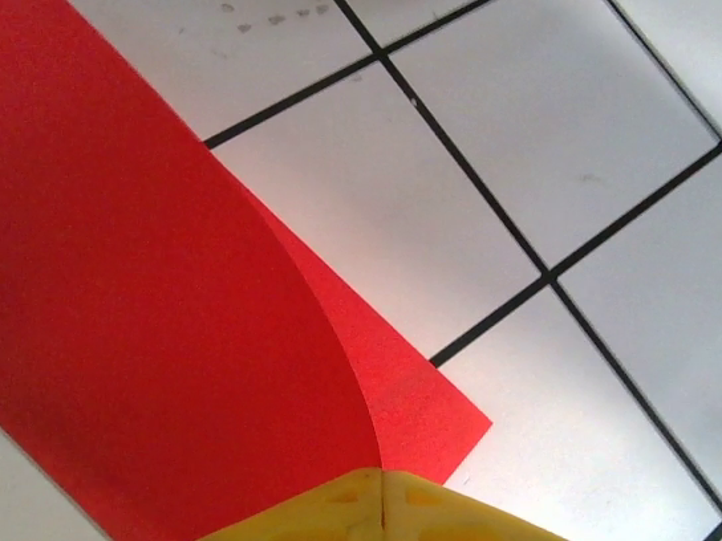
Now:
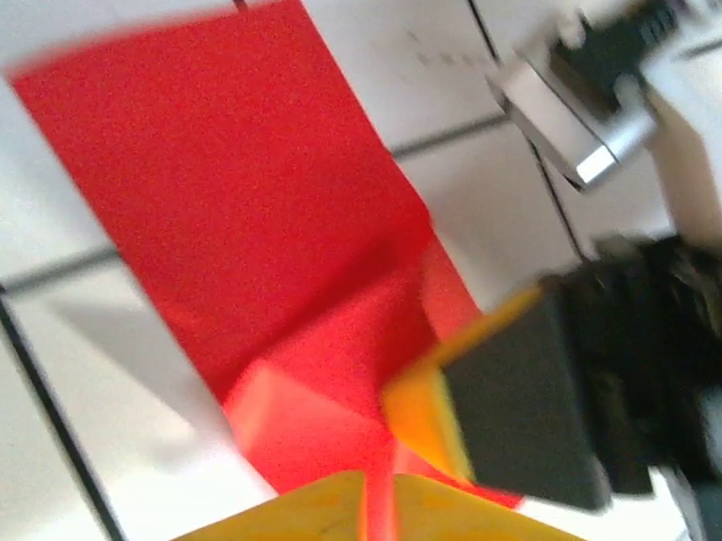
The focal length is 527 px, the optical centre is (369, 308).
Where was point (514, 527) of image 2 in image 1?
on the gripper
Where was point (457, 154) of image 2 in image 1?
[300, 120]
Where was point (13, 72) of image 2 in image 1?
out of view
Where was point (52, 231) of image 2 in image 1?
out of view
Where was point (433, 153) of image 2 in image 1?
[268, 126]
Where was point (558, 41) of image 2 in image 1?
moved
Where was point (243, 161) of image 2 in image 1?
[37, 186]
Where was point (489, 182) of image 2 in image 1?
[347, 141]
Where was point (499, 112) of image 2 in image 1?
[354, 59]
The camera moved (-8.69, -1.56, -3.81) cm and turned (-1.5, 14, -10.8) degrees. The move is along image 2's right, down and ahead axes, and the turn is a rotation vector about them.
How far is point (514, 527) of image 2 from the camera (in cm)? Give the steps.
In image 1: it moves with the camera, so can't triangulate
Depth by eye ≈ 7.1 cm
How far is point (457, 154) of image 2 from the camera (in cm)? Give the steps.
In image 1: (300, 120)
Lens distortion: small
Corrected for the turn = (300, 120) rotated by (1.5, -14, 10.8) degrees = (203, 70)
Parallax in x = 203 - 457 = -254 px
Pixels from centre = 203 - 369 = -166 px
Depth = (focal length * move right - pixels from centre * move ahead) / parallax = (527 * (-8.69) - (-166) * (-3.81)) / (-254) = (-4579.63 - 632.46) / (-254) = -5212.09 / (-254) = 20.5 cm
